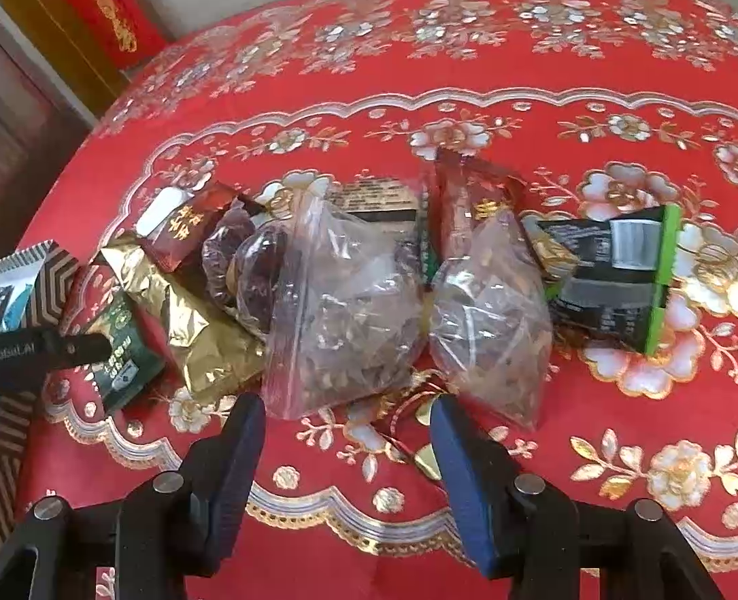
- What distance is the spot at (459,587) from the camera at, in mm? Digits only.
= 131
- Length of the straight line joining the spot at (481,473) and the spot at (220,577), in mm? Digits only.
= 149
- dist the spot at (196,27) to the spot at (639,302), in mm? Digits only.
= 714
- Is the gap between the camera and the spot at (481,473) smaller than 40 millimeters? (yes/no)
= no
